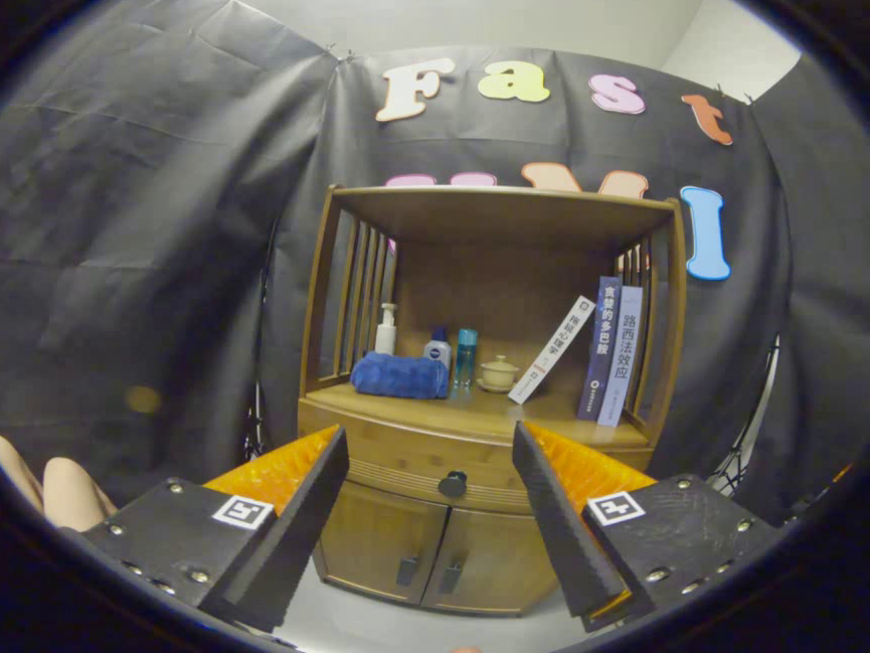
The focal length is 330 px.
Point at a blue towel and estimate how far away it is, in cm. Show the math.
Location: (411, 377)
Edges: (352, 371), (447, 381)
Span in pixels = √((447 - 352)² + (381 - 371)²) = 96 px
Actual span ≈ 16.7 cm
Depth = focal length · actual span / span in pixels = 330 · 16.7 / 96 = 57.4 cm
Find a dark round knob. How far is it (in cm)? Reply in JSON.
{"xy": [452, 488], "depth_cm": 39.4}
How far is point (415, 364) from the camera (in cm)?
58.4
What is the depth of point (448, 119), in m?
0.882
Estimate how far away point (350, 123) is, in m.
0.942
